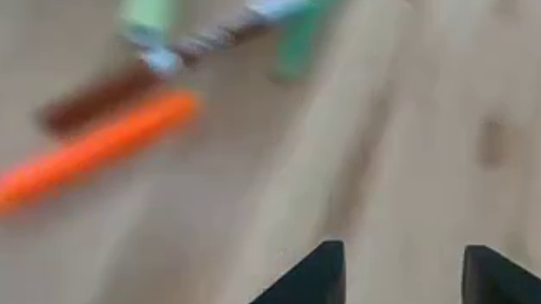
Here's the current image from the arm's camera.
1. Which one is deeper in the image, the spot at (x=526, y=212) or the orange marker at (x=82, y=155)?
the spot at (x=526, y=212)
